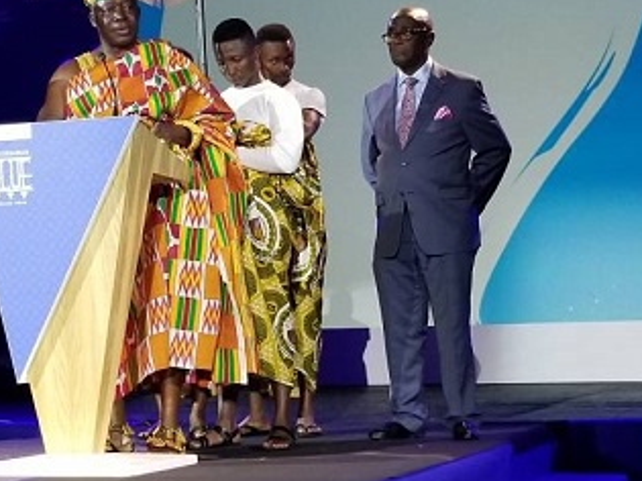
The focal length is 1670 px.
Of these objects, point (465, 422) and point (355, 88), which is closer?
point (465, 422)

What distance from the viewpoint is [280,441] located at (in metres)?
5.35

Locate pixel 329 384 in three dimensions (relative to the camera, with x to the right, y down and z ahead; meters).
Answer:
(0.05, 0.87, 10.06)

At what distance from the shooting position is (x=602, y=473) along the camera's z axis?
5849 mm

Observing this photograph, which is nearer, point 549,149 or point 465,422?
point 465,422

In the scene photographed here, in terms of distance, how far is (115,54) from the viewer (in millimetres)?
4823

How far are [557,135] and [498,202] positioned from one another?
50 centimetres

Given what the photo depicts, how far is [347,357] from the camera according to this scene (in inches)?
393

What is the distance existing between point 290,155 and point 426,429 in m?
1.14

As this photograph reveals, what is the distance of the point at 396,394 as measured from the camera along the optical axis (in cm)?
559

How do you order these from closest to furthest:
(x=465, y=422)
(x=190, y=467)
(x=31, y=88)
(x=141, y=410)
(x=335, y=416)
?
(x=190, y=467), (x=465, y=422), (x=335, y=416), (x=141, y=410), (x=31, y=88)

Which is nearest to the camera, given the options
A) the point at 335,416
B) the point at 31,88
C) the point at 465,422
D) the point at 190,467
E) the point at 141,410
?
the point at 190,467

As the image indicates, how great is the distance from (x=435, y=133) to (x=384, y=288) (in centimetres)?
56

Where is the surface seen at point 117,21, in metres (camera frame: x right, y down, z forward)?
(-0.58, -0.62, 4.76)

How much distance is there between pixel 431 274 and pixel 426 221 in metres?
0.18

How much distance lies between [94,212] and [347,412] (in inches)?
141

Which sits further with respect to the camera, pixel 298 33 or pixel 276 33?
pixel 298 33

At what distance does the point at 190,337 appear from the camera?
4.88 meters

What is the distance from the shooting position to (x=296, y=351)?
624 cm

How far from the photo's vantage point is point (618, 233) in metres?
9.31

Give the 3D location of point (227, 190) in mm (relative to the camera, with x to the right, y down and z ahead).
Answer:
(-282, -150, 5016)

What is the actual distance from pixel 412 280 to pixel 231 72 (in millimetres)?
1036

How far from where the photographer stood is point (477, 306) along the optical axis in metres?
9.58
